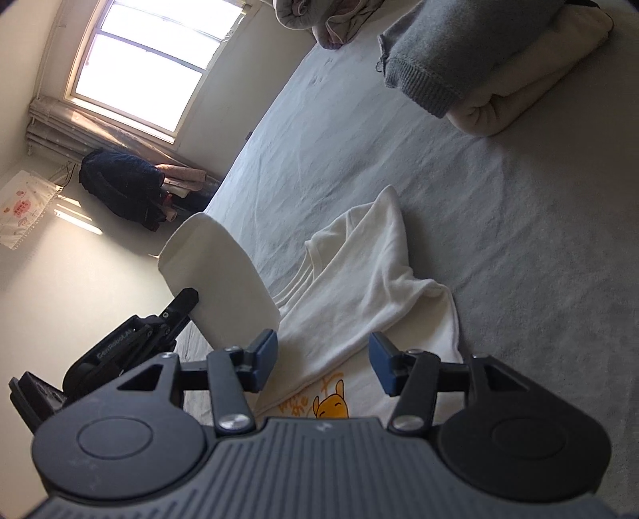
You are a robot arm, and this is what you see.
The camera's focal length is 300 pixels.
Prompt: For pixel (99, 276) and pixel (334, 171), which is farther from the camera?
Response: Pixel (99, 276).

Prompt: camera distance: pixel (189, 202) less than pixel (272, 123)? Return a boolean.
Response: False

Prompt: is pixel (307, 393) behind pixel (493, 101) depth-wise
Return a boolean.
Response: True

